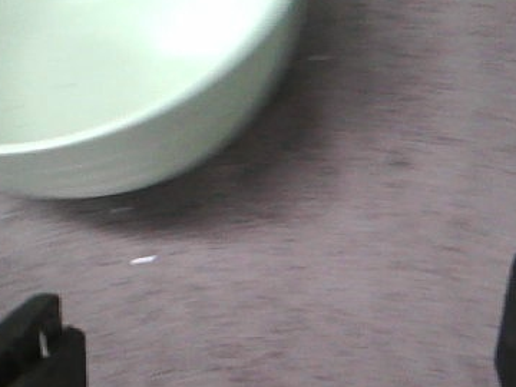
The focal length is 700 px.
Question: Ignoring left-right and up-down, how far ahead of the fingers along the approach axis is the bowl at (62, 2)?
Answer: 25.8 cm

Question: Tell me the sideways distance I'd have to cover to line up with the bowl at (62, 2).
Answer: left 11.0 cm

